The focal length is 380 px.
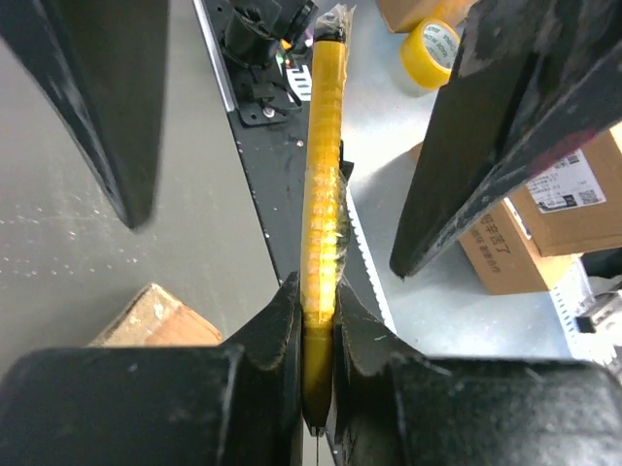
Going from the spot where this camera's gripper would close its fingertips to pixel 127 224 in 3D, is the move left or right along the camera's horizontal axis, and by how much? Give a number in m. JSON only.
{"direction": "left", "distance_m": 0.050}

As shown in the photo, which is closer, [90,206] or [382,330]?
[382,330]

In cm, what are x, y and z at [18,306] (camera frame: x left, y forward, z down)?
(24.7, 31.2, 6.0)

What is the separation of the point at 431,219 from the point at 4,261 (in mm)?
365

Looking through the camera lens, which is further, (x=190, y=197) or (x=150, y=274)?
(x=190, y=197)

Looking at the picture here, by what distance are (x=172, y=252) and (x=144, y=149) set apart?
0.999 ft

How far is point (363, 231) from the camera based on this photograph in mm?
490

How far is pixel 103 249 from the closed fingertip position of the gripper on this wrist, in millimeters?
282

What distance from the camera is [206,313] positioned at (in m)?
0.38

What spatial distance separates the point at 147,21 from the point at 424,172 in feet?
0.24

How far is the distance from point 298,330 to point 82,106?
0.07 meters

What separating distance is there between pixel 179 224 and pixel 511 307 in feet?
1.64

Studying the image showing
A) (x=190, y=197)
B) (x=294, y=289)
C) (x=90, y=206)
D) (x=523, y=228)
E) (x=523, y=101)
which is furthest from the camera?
(x=523, y=228)

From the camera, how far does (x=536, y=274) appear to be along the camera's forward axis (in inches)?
19.14

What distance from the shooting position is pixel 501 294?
0.55 metres

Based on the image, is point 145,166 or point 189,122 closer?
point 145,166

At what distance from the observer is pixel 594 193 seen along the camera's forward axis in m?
0.40

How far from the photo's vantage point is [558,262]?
1.644 ft

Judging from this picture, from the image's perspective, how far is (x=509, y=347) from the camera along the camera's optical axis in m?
0.57

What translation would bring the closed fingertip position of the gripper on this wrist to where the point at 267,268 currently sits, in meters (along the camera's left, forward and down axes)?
(0.054, 0.273, 0.020)

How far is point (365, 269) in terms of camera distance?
47.7 centimetres

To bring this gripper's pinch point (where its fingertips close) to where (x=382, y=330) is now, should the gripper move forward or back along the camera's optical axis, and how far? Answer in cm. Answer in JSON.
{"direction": "back", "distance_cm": 6.1}

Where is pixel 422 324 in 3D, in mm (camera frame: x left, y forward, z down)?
(-140, 501, 120)

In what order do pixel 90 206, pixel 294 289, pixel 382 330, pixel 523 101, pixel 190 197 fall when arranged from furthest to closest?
pixel 190 197 > pixel 90 206 > pixel 294 289 > pixel 382 330 > pixel 523 101

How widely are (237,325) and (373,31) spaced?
1.572 feet

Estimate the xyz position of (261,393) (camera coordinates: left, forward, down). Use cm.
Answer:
(0.7, 4.6, 1.9)

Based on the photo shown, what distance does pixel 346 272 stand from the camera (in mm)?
462
